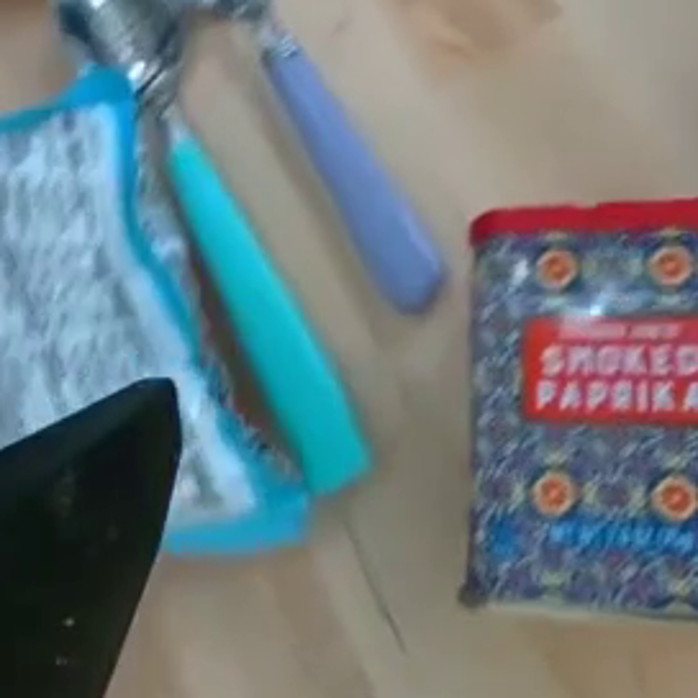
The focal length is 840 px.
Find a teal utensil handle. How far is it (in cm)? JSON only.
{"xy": [286, 352], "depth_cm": 21.8}
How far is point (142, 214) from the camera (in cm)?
23.2
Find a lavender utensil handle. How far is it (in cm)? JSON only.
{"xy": [393, 245], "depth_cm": 22.5}
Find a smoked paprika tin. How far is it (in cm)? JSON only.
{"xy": [635, 501], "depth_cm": 15.6}
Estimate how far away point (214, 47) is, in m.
0.264
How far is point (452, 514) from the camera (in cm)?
20.8
